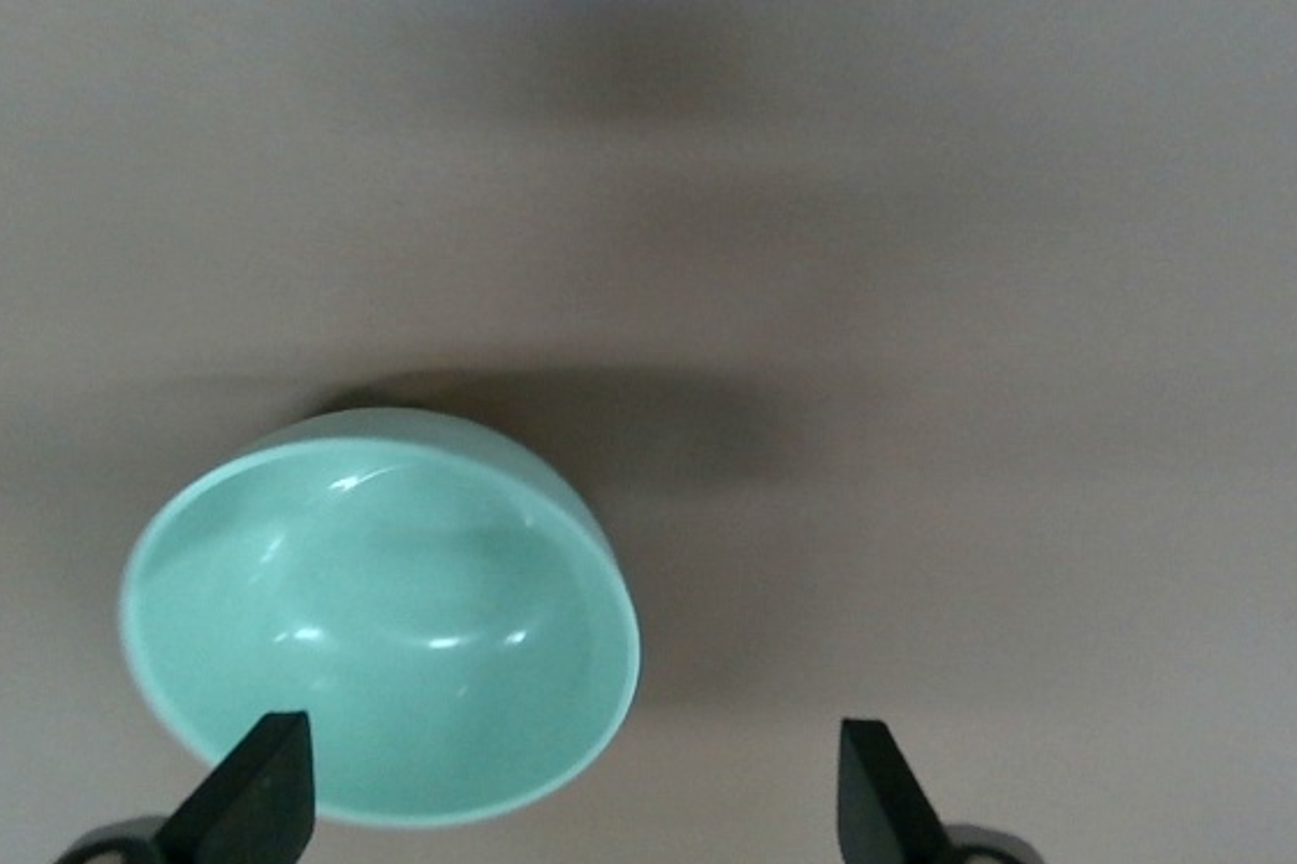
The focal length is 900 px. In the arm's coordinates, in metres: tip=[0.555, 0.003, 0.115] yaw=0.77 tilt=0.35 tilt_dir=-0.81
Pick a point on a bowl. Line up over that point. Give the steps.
Bowl: at (387, 570)
Where the gripper would land: (597, 523)
Error right in the picture ≈ -0.069 m
Error up in the picture ≈ -0.045 m
Picture right, in the arm's axes = (cos(yaw), sin(yaw)) = (cos(0.77), sin(0.77)) = (0.718, 0.696)
Picture up, in the arm's axes = (-sin(yaw), cos(yaw)) = (-0.696, 0.718)
Move = error right × picture right + error up × picture up = -0.069 × (0.718, 0.696) + (-0.045) × (-0.696, 0.718) = (-0.018, -0.080) m
Goal = tip + move = (0.555, 0.003) + (-0.018, -0.080) = (0.537, -0.077) m
Distance to move = √((-0.018)² + (-0.080)²) = 0.082 m
Already lined up (within 0.02 m)? 0.082 ≥ 0.02, so no
